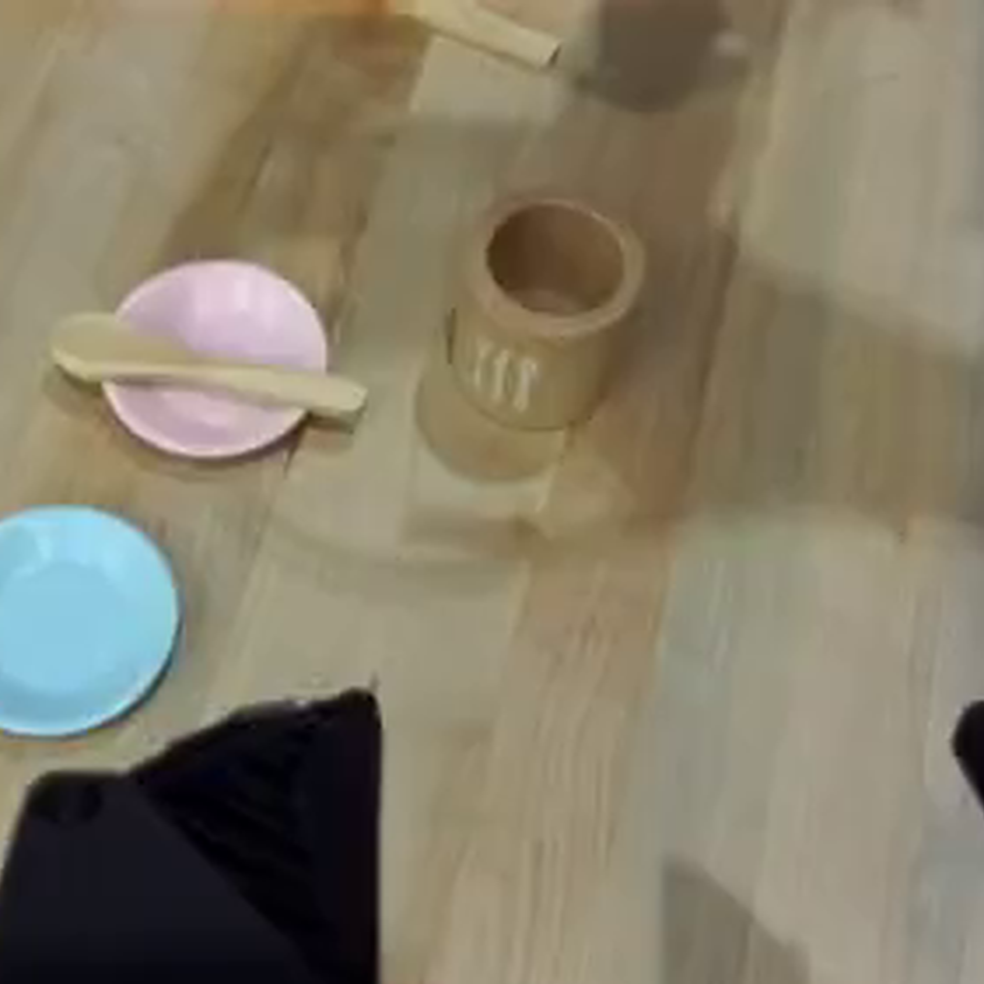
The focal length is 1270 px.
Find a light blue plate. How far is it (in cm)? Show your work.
Location: (57, 593)
Edges: (54, 509), (54, 733)
Size in the image = 733 − 509 = 224 px
True size ≈ 7.6 cm
Distance from the camera = focal length × true size / size in the image = 1270 × 7.6 / 224 = 43.1 cm
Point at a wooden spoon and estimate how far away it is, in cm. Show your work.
Location: (103, 351)
Edges: (55, 342), (364, 387)
Size in the image = √((364 − 55)² + (387 − 342)²) = 312 px
True size ≈ 10.7 cm
Distance from the camera = focal length × true size / size in the image = 1270 × 10.7 / 312 = 43.6 cm
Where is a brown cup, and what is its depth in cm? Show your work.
Location: (555, 257)
Edges: (501, 422), (574, 203)
Size in the image = √((574 − 501)² + (422 − 203)²) = 231 px
True size ≈ 7.5 cm
Distance from the camera = focal length × true size / size in the image = 1270 × 7.5 / 231 = 41.2 cm
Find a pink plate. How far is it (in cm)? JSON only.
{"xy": [229, 309], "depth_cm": 45.6}
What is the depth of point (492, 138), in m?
0.496
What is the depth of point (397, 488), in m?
0.440
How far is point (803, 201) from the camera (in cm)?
48.9
